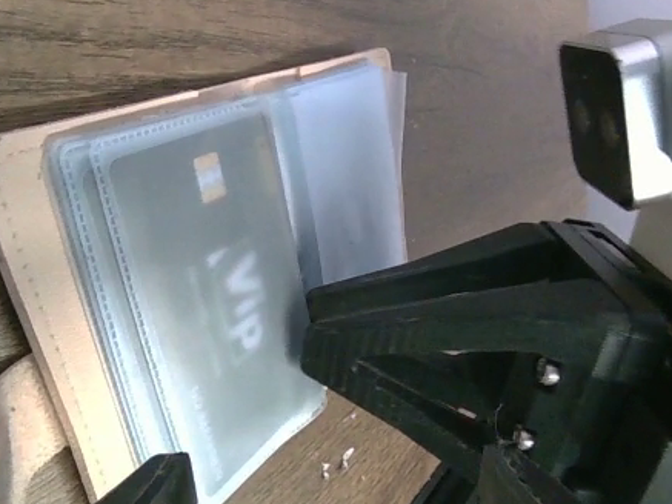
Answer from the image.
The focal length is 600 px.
Camera distance of pixel (16, 446)?
[A] 30.8 centimetres
[B] 11.1 centimetres
[C] 15.6 centimetres
[D] 21.9 centimetres
[B]

Checking: how far is pixel (631, 17) from my camera right now?
[A] 61.4 centimetres
[B] 32.3 centimetres
[C] 17.0 centimetres
[D] 116.6 centimetres
[A]

Now find how far pixel (274, 354) is from pixel (108, 331).
[A] 9.4 centimetres
[B] 5.6 centimetres
[B]

In this image, is pixel (108, 331) over 30 centimetres away from the camera?
[A] Yes
[B] No
[B]

which of pixel (485, 63) and pixel (588, 45) does the camera see from farther away
[A] pixel (485, 63)
[B] pixel (588, 45)
[A]

Work out how far pixel (274, 354) is from the camera's viewpoint.
[A] 16.9 centimetres
[B] 28.2 centimetres
[A]

Depth to pixel (236, 65), please.
[A] 8.4 centimetres
[B] 16.6 centimetres
[C] 32.8 centimetres
[B]

Find the real distance, not the image one, between pixel (588, 45) and pixel (485, 63).
[A] 19.8 centimetres
[B] 34.0 centimetres
[A]

